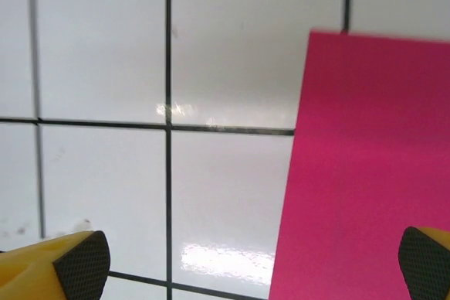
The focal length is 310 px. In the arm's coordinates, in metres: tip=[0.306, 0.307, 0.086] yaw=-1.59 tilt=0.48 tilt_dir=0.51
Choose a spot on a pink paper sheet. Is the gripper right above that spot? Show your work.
Pink paper sheet: pixel (394, 154)
Going straight down, the gripper lands at: (288, 187)
Error right in the picture ≈ 0.054 m
Error up in the picture ≈ 0.020 m
Picture right, in the arm's axes = (cos(yaw), sin(yaw)) = (cos(-1.59), sin(-1.59)) = (-0.019, -1.000)
Picture up, in the arm's axes = (-sin(yaw), cos(yaw)) = (1.000, -0.019)
Move = error right * picture right + error up * picture up = 0.054 * (-0.019, -1.000) + 0.020 * (1.000, -0.019) = (0.019, -0.054) m
New position = tip + move = (0.306, 0.307) + (0.019, -0.054) = (0.325, 0.253) m
Length of the move = sqrt(0.019^2 + (-0.054)^2) = 0.057 m
Lined up (within 0.02 m)? 0.057 >= 0.02, so no
